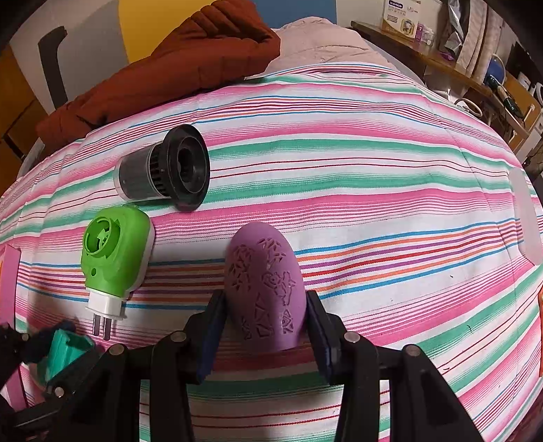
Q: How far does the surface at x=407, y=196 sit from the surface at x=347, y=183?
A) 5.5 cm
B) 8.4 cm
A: A
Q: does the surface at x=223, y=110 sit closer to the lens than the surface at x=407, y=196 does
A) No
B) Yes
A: A
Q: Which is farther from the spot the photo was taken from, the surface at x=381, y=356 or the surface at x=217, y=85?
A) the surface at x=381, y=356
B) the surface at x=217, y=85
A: B
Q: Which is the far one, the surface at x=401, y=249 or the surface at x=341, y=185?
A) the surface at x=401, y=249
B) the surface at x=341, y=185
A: B
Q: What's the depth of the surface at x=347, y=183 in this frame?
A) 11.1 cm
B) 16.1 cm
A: B
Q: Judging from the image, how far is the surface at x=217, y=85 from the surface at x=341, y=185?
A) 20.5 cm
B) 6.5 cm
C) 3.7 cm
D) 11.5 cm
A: A
